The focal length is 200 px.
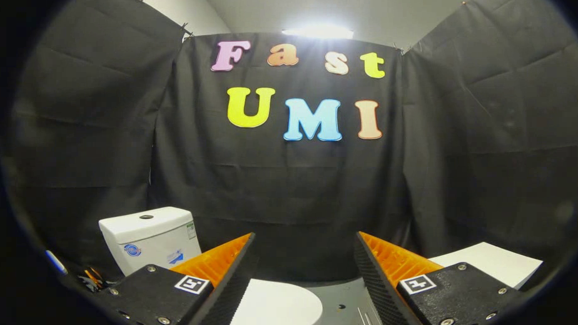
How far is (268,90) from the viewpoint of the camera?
129.0cm

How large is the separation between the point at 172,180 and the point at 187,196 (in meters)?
0.154

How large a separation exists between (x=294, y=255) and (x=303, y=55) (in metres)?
1.562

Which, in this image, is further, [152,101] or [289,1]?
[289,1]

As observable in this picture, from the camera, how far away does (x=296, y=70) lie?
4.291ft

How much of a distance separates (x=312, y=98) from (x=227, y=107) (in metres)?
0.565

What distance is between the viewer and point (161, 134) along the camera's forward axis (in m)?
1.177

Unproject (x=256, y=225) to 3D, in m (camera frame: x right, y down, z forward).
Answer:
(-0.199, 0.423, 1.146)

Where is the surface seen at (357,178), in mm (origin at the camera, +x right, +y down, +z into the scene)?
(395, 110, 1141)

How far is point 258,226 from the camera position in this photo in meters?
1.145

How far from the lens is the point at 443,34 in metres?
0.694

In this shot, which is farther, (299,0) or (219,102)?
(299,0)

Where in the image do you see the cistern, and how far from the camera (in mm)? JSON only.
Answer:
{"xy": [150, 239], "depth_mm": 432}

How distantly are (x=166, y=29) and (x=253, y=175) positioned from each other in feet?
5.210

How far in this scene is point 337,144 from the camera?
1183mm

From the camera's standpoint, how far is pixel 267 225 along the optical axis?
1.141m

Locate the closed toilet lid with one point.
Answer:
(275, 307)

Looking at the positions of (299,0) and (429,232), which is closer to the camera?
(429,232)

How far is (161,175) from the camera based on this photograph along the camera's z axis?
3.745 feet
